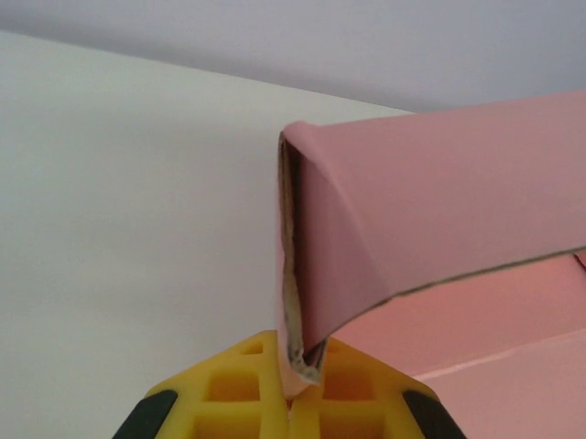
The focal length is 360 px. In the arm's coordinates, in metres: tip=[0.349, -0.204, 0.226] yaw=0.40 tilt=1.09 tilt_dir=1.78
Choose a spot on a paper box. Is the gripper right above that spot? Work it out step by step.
Paper box: pixel (454, 208)
Spot straight below the gripper: (297, 352)
Error right in the picture ~ 0.009 m
Error up in the picture ~ 0.011 m
Picture right, in the arm's axes = (cos(yaw), sin(yaw)) = (cos(0.40), sin(0.40)) = (0.921, 0.389)
Picture up, in the arm's axes = (-sin(yaw), cos(yaw)) = (-0.389, 0.921)
Move = error right * picture right + error up * picture up = 0.009 * (0.921, 0.389) + 0.011 * (-0.389, 0.921) = (0.004, 0.014) m
Goal = tip + move = (0.349, -0.204) + (0.004, 0.014) = (0.353, -0.190) m
Length of the move = sqrt(0.004**2 + 0.014**2) = 0.015 m
Lined up (within 0.02 m)? 0.015 < 0.02, so yes
